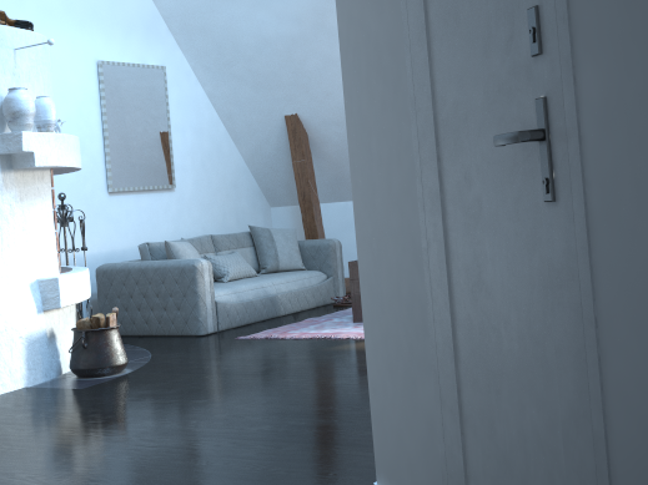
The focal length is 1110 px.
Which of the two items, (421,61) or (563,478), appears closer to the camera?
(563,478)

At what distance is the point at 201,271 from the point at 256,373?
2.23 m

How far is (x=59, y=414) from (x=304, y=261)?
517 centimetres

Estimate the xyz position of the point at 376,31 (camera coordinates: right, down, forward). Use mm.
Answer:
(158, -641, 3362)

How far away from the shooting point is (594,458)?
225cm

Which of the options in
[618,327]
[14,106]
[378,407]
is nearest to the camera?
[618,327]

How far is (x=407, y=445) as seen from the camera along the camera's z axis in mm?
3457

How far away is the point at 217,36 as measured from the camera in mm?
10548

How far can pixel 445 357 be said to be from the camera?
303cm

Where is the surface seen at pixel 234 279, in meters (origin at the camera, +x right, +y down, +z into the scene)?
(-0.80, 0.33, 9.84)

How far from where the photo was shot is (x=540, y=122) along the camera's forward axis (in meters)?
2.30

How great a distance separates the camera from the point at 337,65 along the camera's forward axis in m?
10.3

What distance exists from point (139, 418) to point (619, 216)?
152 inches

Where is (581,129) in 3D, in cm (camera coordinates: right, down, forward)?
(49, -22, 217)

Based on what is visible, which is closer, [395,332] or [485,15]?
[485,15]

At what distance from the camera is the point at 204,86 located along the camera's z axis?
36.4 feet

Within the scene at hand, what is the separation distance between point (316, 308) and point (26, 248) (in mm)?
3813

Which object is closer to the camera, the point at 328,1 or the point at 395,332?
the point at 395,332

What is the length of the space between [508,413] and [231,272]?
23.8 feet

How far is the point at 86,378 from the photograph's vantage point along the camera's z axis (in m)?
7.02

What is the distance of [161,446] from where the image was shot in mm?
4832

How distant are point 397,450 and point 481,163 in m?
1.23

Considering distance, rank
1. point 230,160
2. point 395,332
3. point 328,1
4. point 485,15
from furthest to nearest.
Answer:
point 230,160, point 328,1, point 395,332, point 485,15
